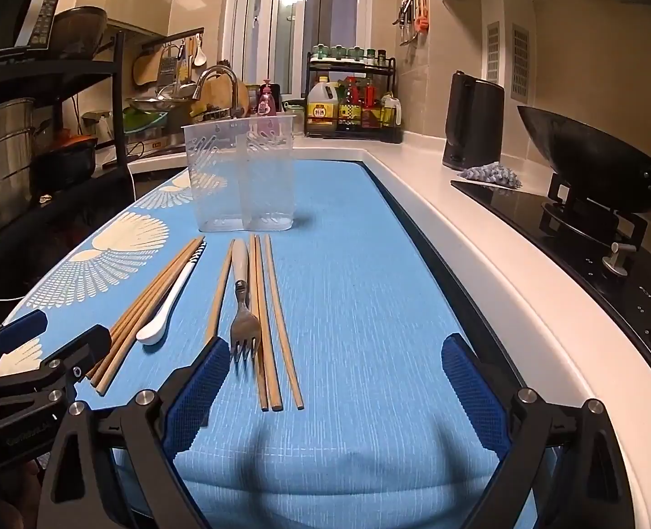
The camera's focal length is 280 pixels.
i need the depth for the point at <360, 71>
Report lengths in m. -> 1.059
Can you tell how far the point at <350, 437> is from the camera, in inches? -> 5.4
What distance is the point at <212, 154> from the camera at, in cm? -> 32.7
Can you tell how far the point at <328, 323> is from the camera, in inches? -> 8.8
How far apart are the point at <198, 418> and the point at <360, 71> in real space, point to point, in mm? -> 1376
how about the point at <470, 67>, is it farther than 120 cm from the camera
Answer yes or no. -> No
